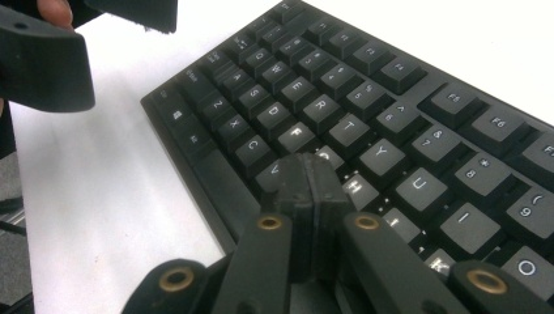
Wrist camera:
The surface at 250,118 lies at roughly 14.8 cm from the camera.
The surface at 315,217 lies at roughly 7.4 cm from the camera.
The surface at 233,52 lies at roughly 17.8 cm from the camera.
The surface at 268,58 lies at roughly 16.5 cm from the camera.
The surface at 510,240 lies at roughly 9.0 cm from the camera.
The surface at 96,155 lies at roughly 18.6 cm from the camera.
